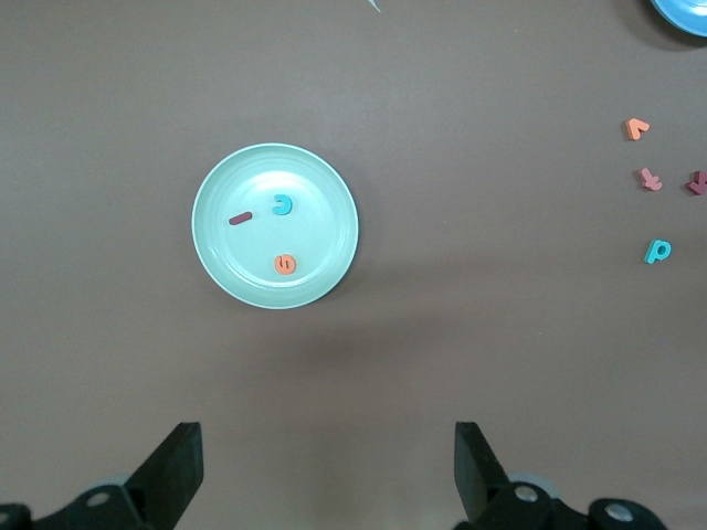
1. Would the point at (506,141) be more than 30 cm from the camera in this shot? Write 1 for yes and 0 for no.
1
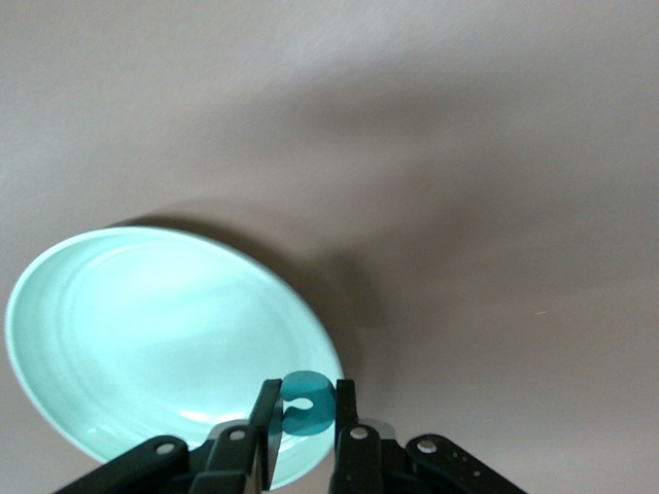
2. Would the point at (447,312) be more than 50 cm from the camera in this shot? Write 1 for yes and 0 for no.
0
